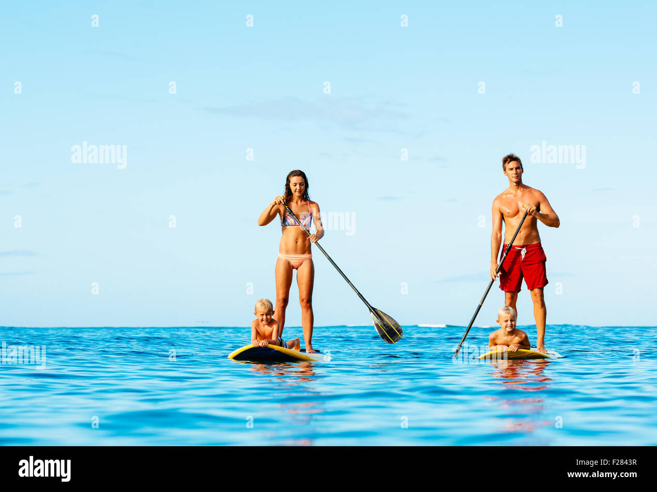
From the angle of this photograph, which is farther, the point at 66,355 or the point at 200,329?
the point at 200,329

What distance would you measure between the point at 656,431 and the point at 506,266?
19.7 feet

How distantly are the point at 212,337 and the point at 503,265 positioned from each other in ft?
36.9

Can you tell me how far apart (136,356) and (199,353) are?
1175 mm

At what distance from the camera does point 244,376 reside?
783 centimetres

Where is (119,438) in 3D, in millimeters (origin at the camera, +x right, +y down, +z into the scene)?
(-1446, 1338, 4600)

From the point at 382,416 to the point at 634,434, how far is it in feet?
6.12

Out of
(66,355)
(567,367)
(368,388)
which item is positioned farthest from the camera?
(66,355)

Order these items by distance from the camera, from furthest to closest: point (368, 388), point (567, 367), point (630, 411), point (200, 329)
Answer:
1. point (200, 329)
2. point (567, 367)
3. point (368, 388)
4. point (630, 411)

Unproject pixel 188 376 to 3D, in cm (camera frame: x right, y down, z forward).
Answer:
(-172, 160, 813)

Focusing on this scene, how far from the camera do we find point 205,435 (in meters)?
4.70

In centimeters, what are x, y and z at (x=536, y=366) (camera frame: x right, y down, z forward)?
(278, 161, 887)

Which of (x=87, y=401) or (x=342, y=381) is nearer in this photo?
(x=87, y=401)

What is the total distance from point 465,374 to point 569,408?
2498mm

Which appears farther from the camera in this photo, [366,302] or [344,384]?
[366,302]

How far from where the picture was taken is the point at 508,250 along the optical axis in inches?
421

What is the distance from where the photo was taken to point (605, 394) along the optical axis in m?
6.64

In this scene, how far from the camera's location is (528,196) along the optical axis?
1056 centimetres

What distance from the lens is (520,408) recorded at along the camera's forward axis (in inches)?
219

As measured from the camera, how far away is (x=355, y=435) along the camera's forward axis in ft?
15.4

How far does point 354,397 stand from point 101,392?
2618 millimetres

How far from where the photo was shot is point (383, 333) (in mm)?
11376

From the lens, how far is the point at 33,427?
5001 mm
